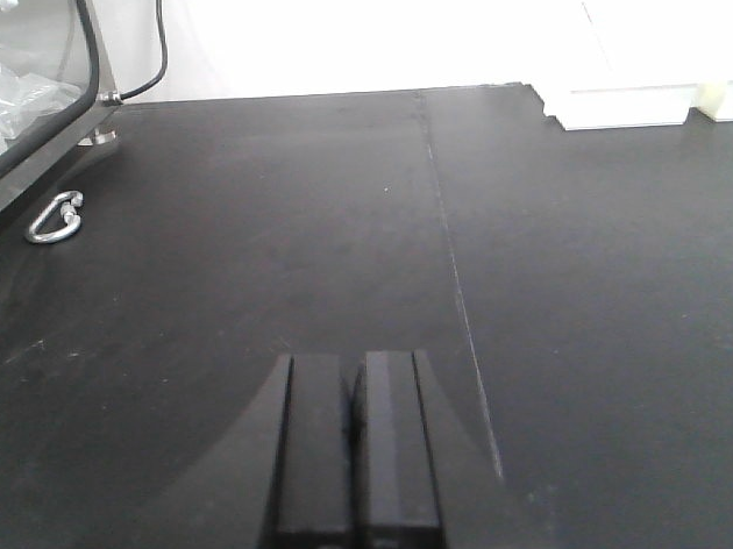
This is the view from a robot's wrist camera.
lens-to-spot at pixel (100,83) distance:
68 cm
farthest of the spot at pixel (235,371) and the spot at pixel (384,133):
the spot at pixel (384,133)
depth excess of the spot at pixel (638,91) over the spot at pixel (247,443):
53 cm
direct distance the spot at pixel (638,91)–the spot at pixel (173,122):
56 cm
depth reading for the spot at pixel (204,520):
7 cm
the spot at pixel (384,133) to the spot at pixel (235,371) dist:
41 cm
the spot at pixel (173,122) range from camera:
75 cm
